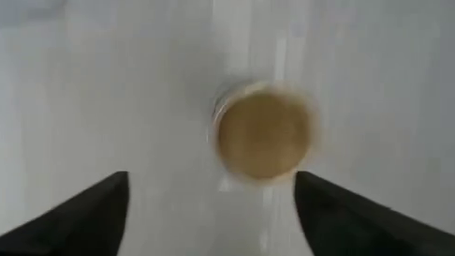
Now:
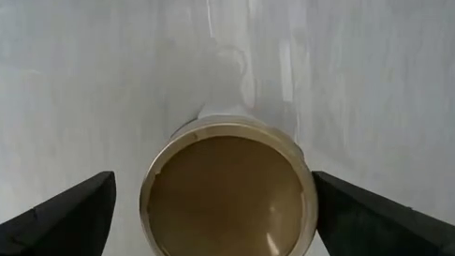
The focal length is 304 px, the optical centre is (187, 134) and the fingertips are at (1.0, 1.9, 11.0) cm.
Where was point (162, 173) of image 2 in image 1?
[227, 113]
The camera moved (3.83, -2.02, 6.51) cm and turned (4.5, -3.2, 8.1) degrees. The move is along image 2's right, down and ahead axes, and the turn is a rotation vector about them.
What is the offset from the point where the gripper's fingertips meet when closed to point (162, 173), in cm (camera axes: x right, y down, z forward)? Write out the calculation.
Match in image 1: (227, 113)
Lens distortion: small
Without the rotation = (227, 113) rotated by (-4.5, 3.2, -8.1) degrees = (243, 130)
Disparity in x = 243 − 162 = 81 px
Pixels from centre = 243 − 187 = 56 px
Depth = (focal length × move right − pixels from centre × move ahead) ÷ disparity = (304 × 3.83 − 56 × 6.51) ÷ 81 = (1164.32 − 364.56) ÷ 81 = 799.76 ÷ 81 = 9.9 cm
Right of the camera = (x − centre x) × depth ÷ focal length = (162 − 187) × 9.9 ÷ 304 = -0.8 cm
Down from the camera = (y − centre y) × depth ÷ focal length = (173 − 134) × 9.9 ÷ 304 = 1.3 cm
From the fingertips = (right, down, depth) − fingertips = (-0.8, 1.3, 9.9) − (1.0, 1.9, 11.0) = (-1.8, -0.6, -1.1) cm
Between the fingers? maybe
